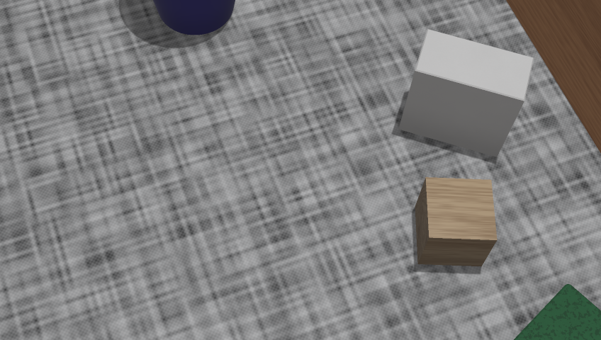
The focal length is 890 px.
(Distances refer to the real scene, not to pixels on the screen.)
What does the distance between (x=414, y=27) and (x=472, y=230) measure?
0.202 m

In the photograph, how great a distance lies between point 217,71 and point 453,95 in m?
0.183

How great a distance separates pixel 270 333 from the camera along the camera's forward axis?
22.74 inches

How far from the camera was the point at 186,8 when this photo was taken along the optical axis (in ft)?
2.137

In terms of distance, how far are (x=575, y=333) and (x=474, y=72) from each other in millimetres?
180

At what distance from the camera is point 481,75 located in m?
0.591

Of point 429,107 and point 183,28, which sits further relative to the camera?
point 183,28

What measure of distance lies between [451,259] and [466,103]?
0.106m

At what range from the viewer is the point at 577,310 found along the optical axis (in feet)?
1.822

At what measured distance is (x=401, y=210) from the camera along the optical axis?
0.625 m

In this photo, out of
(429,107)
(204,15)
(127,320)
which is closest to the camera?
(127,320)

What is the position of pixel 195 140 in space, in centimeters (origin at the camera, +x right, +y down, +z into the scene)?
(-7.6, -2.1, 64.4)

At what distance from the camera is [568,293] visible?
0.560 m

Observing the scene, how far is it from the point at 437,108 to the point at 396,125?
4.7cm

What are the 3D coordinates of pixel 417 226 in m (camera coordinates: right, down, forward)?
(0.081, 0.039, 0.612)

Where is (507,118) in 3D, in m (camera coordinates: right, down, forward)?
(0.141, -0.035, 0.605)

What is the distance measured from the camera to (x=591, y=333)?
548mm

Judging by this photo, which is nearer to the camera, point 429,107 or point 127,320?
point 127,320

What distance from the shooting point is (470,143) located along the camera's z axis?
0.644 metres

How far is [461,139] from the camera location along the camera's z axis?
64.4cm

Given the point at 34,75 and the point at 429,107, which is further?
the point at 34,75

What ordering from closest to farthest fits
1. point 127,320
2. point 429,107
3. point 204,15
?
point 127,320
point 429,107
point 204,15

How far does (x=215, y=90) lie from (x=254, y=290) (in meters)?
0.162
